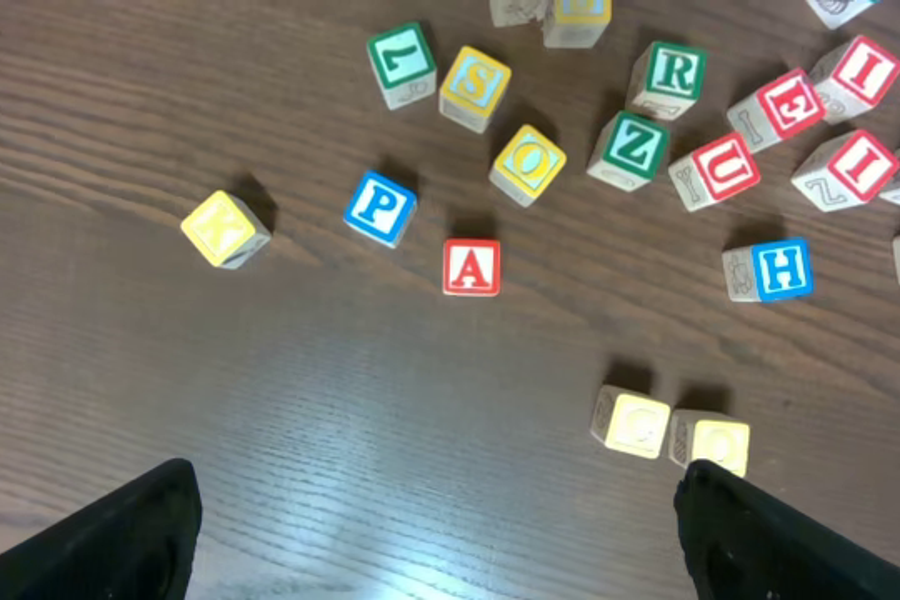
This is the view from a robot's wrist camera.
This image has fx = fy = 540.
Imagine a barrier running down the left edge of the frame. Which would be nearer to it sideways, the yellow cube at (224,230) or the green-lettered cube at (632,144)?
The yellow cube.

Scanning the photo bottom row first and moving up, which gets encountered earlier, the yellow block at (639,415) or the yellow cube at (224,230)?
The yellow block.

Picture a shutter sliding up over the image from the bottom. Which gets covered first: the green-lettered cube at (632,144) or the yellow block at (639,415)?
The yellow block.

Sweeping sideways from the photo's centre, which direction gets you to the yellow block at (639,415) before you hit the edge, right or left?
Right.

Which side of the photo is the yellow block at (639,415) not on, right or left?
Left.

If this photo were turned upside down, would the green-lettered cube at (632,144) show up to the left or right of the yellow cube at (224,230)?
Left.

